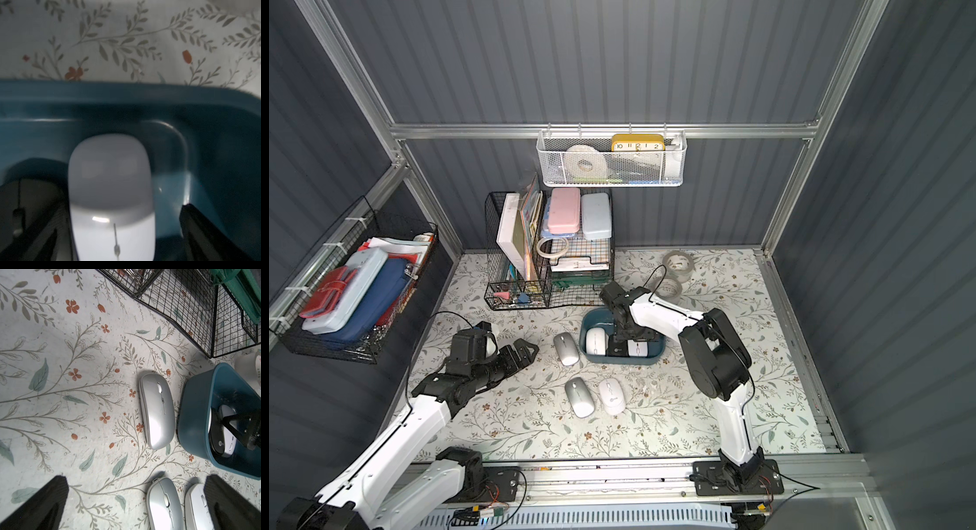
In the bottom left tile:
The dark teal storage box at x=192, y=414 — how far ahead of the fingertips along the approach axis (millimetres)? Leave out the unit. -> 139
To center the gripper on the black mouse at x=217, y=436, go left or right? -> right
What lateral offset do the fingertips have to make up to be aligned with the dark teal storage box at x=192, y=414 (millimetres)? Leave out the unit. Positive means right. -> 95
